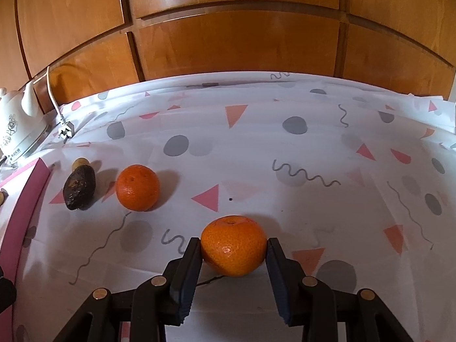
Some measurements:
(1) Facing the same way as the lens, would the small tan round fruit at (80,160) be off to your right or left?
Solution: Left.
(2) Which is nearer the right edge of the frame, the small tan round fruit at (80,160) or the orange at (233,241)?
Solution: The orange.
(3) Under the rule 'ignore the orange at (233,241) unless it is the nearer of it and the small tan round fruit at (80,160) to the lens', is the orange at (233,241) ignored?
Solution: No.
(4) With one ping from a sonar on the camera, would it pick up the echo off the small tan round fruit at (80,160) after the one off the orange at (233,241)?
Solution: Yes.
